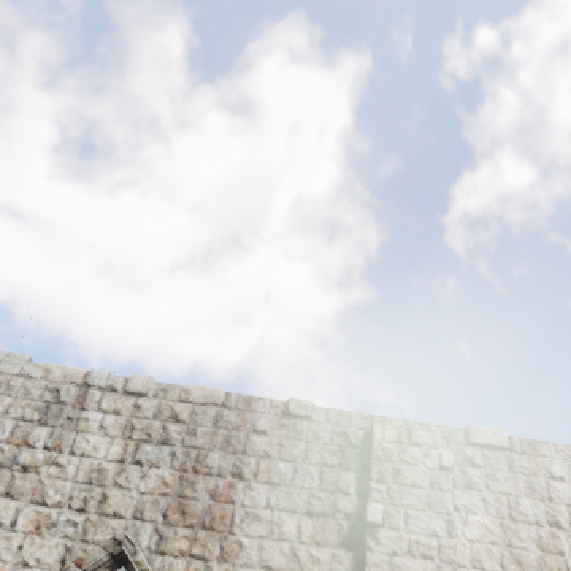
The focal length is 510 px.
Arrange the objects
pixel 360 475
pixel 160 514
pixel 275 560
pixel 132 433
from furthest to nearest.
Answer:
pixel 132 433, pixel 360 475, pixel 160 514, pixel 275 560

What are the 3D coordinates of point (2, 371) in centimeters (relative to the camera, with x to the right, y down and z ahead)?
(-492, 162, 918)

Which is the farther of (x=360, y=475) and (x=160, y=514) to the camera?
(x=360, y=475)

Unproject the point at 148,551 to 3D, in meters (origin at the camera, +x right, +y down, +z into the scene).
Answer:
(-1.92, 3.80, 6.91)

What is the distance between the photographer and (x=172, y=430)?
27.3 feet

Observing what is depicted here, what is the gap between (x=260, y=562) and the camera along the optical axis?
266 inches

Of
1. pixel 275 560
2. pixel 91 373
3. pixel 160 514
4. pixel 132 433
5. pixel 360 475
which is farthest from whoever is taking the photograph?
pixel 91 373

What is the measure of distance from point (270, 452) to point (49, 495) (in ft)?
10.9

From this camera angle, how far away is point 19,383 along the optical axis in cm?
902

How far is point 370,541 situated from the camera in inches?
265

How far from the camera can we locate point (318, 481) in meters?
7.64

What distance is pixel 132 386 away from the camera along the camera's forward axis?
29.2 ft

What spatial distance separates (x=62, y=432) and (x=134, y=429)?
44.1 inches

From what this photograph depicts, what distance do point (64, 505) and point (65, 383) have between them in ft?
7.46

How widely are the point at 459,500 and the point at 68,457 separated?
6178 millimetres

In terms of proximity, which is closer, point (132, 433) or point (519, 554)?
point (519, 554)

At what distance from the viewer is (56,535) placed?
7.11m

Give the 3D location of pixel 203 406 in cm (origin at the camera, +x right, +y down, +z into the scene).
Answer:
(-138, 217, 865)

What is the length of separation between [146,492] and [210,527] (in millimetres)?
1146

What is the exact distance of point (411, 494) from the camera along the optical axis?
726cm

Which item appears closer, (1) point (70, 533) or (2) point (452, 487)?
(1) point (70, 533)

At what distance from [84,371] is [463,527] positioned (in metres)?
6.90

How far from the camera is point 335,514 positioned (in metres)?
7.25
